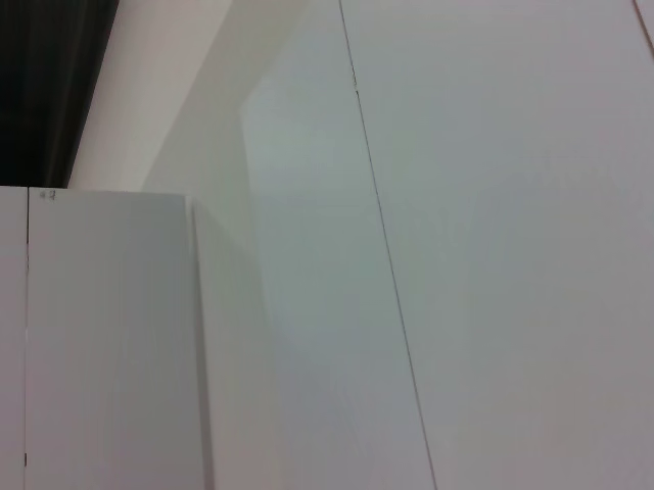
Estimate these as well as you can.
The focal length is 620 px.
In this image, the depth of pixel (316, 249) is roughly 908 millimetres.
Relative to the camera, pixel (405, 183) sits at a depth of 723 millimetres.
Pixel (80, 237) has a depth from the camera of 1371 millimetres.
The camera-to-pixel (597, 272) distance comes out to 502 millimetres.
